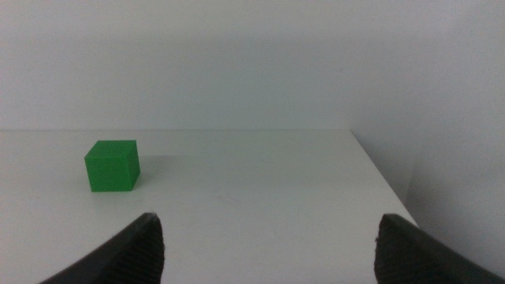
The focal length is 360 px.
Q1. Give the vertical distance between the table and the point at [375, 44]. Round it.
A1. 16 cm

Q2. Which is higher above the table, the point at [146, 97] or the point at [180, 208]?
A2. the point at [146, 97]

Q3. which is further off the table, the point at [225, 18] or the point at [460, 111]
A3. the point at [225, 18]

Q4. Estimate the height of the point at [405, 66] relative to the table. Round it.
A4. 12 cm

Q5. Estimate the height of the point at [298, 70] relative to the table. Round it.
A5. 11 cm

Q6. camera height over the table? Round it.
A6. 26 cm

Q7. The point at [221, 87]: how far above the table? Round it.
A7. 8 cm

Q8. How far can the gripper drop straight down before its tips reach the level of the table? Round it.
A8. 18 cm

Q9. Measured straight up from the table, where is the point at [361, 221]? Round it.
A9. 0 cm

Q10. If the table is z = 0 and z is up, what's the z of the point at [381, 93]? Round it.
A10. 7 cm

